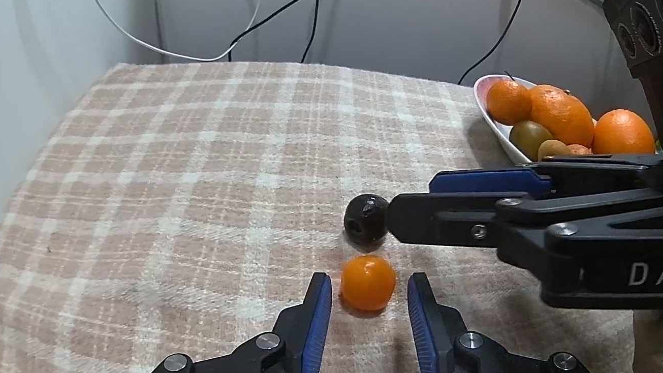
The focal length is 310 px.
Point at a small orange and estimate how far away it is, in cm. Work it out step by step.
Position in the image: (369, 277)
Edge pixels: (341, 283), (395, 283)
Apparent size = 395 - 341 = 54 px
True size: about 2.3 cm
Depth = focal length * true size / apparent size = 310 * 2.3 / 54 = 13.2 cm
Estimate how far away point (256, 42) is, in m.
0.39
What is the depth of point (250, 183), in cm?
16.8
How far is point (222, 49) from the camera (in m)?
0.38
